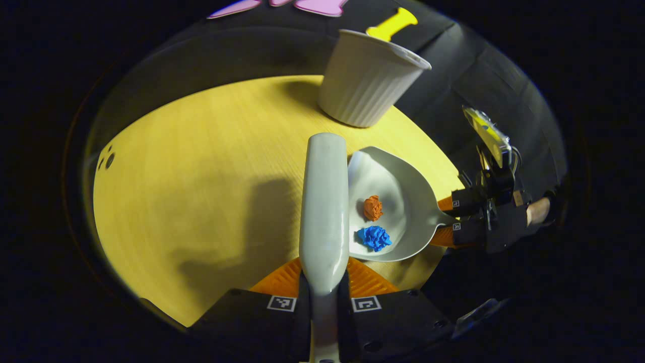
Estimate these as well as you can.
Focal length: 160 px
When the surface at (266, 160) and the surface at (338, 215) are compared by camera distance, the farther is the surface at (266, 160).
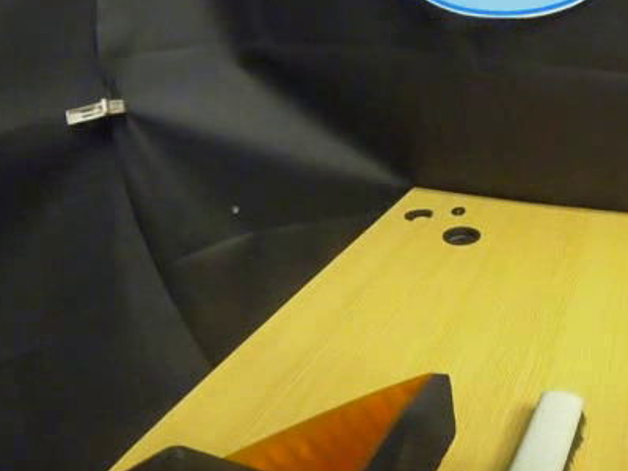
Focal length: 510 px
When the surface at (457, 352) and the surface at (556, 443) are compared by camera distance, the farther is the surface at (457, 352).
